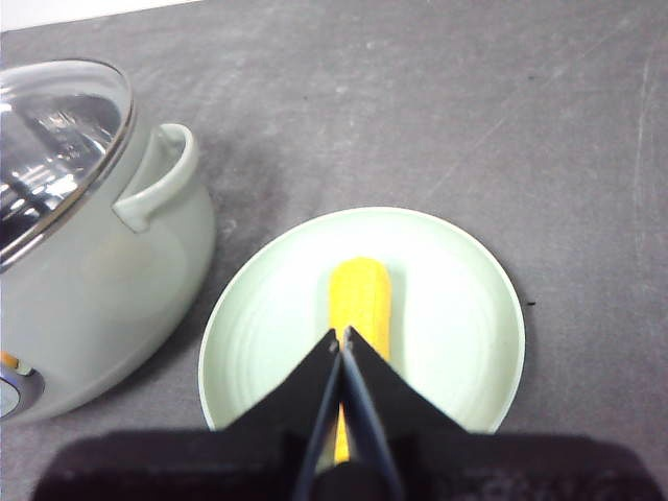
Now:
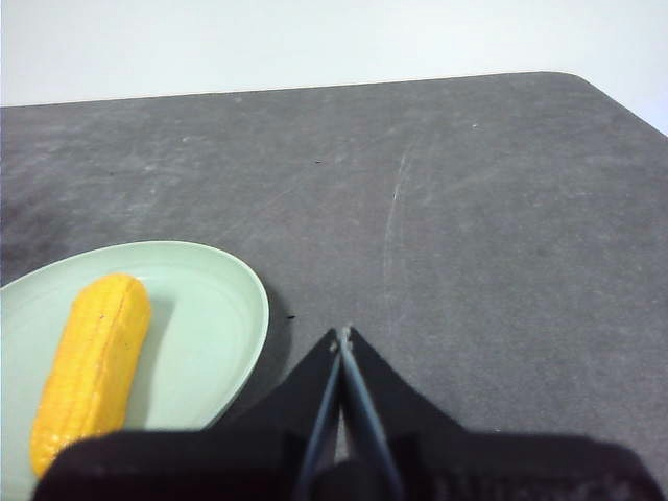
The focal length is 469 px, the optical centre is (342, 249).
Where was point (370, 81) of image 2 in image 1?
out of view
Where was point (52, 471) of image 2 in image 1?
on the gripper
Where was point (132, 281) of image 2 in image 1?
[377, 266]
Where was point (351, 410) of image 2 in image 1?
on the gripper
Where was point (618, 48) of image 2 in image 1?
out of view
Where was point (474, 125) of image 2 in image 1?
out of view
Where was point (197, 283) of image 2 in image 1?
[427, 255]
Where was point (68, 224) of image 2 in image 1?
[280, 166]
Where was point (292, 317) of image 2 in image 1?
[532, 304]
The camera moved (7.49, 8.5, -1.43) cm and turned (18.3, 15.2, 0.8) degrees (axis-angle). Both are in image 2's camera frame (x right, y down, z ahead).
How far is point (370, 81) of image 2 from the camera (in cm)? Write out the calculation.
Match in image 1: out of view, so can't triangulate
Depth ~ 73.4 cm
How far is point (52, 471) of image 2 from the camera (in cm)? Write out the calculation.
Match in image 1: it moves with the camera, so can't triangulate
Depth ~ 5.2 cm
